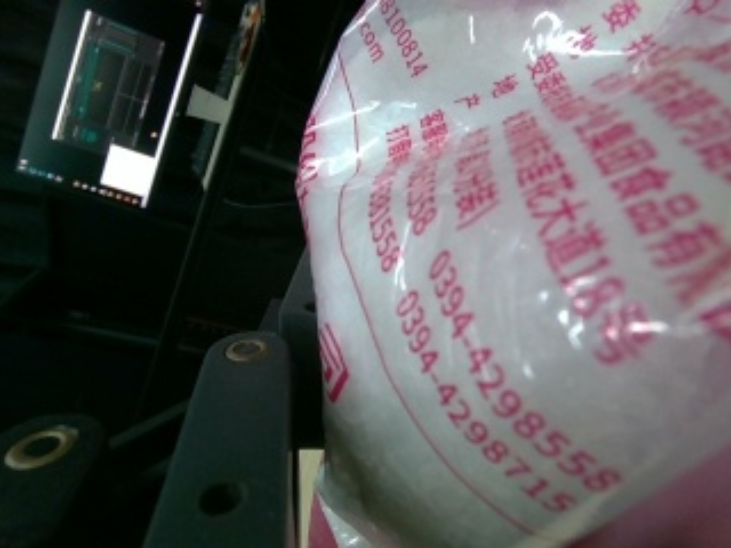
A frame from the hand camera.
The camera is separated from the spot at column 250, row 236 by 200.3 centimetres.
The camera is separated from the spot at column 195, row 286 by 112.1 centimetres.
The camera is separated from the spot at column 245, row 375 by 7.7 centimetres.
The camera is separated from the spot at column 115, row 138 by 155.8 centimetres.
